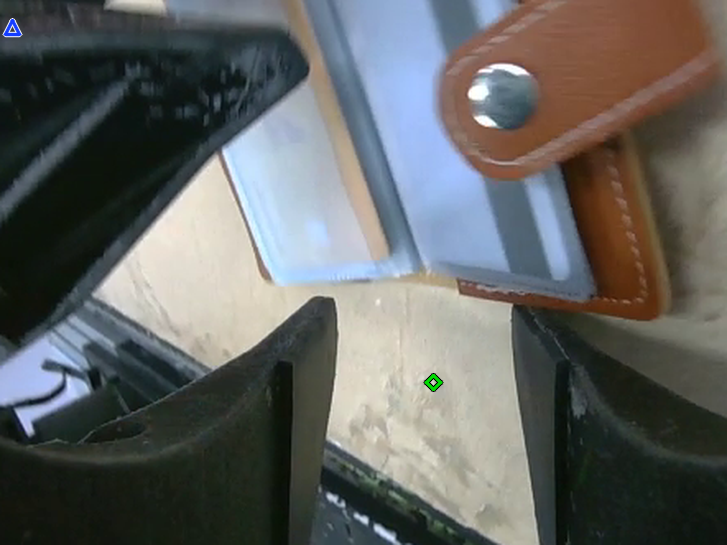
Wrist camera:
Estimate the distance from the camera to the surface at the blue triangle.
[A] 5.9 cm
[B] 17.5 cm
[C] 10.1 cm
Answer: [C] 10.1 cm
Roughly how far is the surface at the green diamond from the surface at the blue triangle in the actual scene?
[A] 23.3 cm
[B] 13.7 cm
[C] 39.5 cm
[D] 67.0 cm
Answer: [B] 13.7 cm
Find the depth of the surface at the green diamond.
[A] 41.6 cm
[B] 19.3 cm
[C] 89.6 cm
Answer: [B] 19.3 cm
